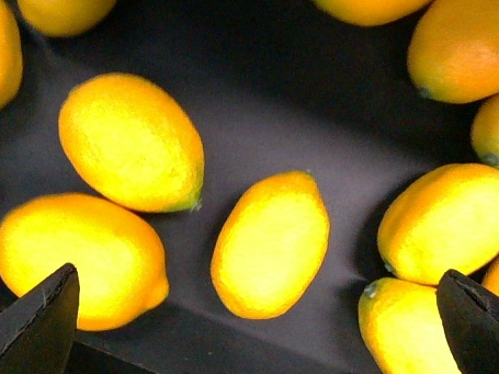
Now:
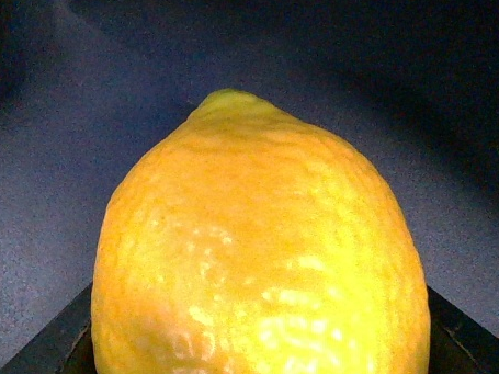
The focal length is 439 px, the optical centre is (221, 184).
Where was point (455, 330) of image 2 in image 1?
on the gripper
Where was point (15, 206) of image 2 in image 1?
[41, 141]
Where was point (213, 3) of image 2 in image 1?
[114, 40]
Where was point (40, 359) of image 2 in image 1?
on the gripper
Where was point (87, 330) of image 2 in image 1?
on the gripper
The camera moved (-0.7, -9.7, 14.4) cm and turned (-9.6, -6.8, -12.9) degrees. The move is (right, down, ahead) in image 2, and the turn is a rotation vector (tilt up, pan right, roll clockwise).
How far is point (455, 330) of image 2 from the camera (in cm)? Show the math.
Match in image 1: it moves with the camera, so can't triangulate
Estimated depth ~ 7.5 cm
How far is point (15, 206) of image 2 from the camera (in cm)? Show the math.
Match in image 1: (41, 141)
Lens distortion: small
Corrected for the turn = (41, 141) rotated by (9.6, 6.8, 12.9) degrees = (116, 35)
Parallax in y = 35 - 206 = -171 px
Pixels from centre = 35 - 184 = -149 px
Depth = (focal length * move down - pixels from centre * move ahead) / parallax = (439 * (-9.7) - (-149) * 14.4) / (-171) = (-4258.3 - (-2145.6)) / (-171) = -2112.7 / (-171) = 12.4 cm
